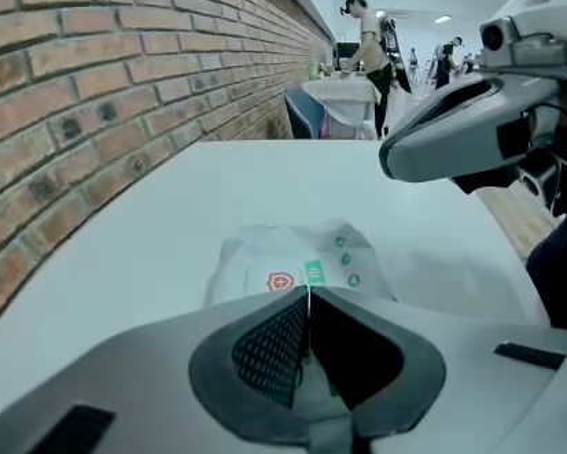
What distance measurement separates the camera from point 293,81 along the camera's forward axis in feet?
4.277

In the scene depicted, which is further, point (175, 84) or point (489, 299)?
point (175, 84)

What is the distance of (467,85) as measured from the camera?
0.284 feet

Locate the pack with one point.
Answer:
(298, 258)

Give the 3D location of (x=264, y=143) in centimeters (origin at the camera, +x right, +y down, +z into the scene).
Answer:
(-5.0, -20.1, 47.3)

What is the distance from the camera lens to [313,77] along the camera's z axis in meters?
1.769

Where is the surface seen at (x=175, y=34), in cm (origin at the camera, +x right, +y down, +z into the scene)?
(-29.5, -46.7, 36.2)

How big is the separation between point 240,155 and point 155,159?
203mm

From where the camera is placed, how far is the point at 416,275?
180mm

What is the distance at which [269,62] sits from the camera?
2.940ft

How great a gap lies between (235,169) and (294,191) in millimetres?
146

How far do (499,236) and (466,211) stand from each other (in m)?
0.057

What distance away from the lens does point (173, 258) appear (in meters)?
0.236

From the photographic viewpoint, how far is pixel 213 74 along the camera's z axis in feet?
1.771

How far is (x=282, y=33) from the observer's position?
3.205ft

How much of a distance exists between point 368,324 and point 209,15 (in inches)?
32.28

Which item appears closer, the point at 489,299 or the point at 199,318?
the point at 199,318

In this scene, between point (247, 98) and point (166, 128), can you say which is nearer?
point (166, 128)
